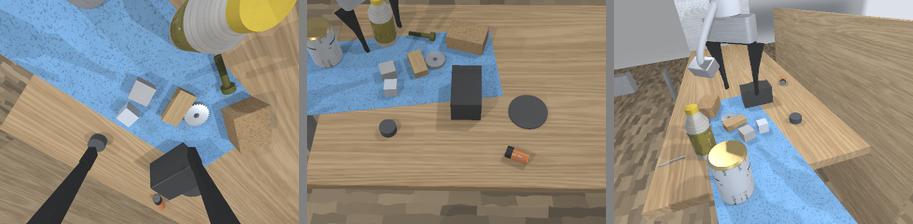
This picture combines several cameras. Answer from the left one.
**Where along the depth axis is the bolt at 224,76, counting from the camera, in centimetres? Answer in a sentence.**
From the viewpoint of this photo, the bolt at 224,76 is 20.8 centimeters away.

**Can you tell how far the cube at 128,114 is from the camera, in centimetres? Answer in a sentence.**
Relative to the camera, the cube at 128,114 sits at a depth of 22.3 centimeters.

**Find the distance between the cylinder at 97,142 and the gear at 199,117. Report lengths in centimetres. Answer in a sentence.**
Measured in 3D, the distance from the cylinder at 97,142 to the gear at 199,117 is 22.0 centimeters.

